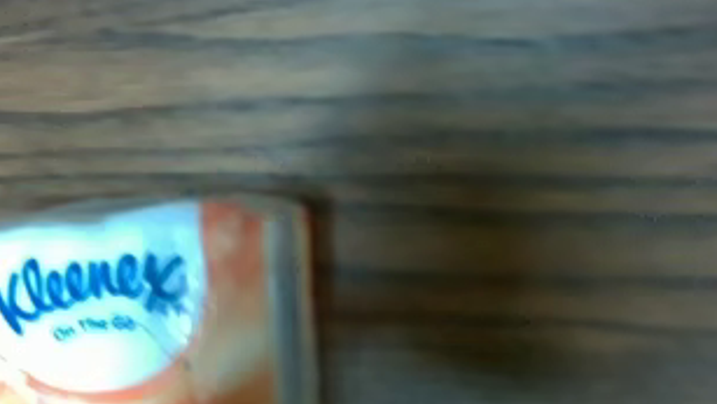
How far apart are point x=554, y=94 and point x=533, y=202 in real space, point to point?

Approx. 1.6 centimeters

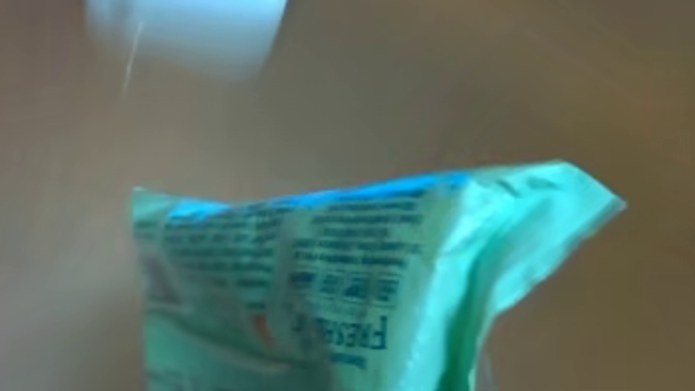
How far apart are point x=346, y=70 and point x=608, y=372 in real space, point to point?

Approx. 24.0 centimeters

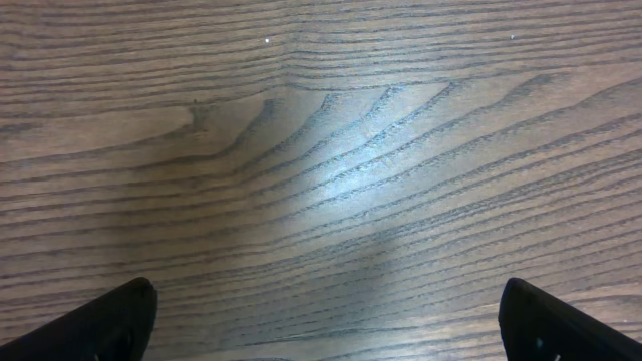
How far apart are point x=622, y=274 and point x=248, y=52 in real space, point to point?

Approx. 23.3 centimeters

